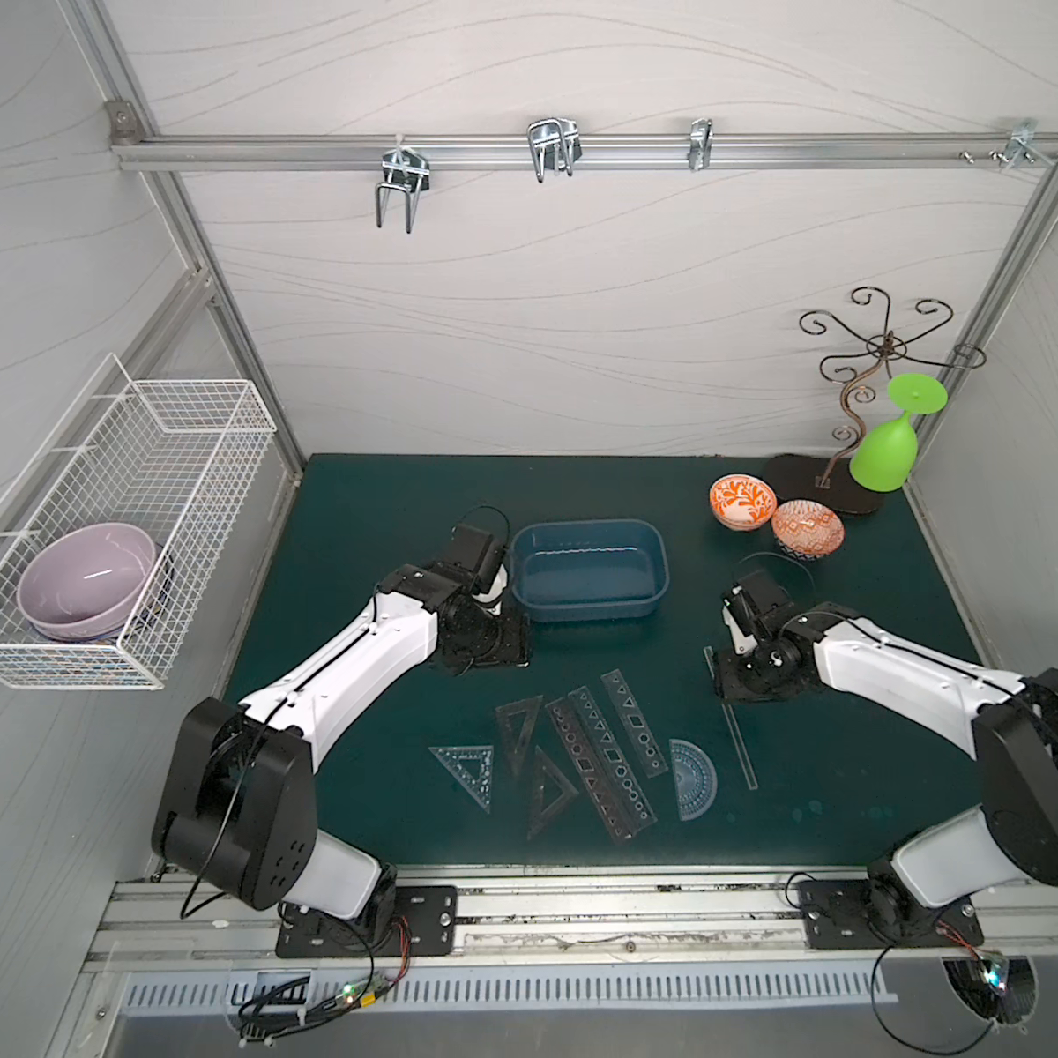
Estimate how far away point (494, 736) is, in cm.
90.1
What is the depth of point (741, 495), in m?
1.15
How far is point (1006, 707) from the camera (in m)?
0.48
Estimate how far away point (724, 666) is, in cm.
82.3
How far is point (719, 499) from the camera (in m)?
1.14
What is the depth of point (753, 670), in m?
0.77
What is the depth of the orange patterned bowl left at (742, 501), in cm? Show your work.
Endpoints: (708, 501), (776, 501)
Physical size ~ 11.6 cm
Size in the image = 776 - 708 = 68 px
Focal length ~ 640 px
Distance from the camera = focal length * physical size / size in the image = 640 * 11.6 / 68 = 109.2 cm
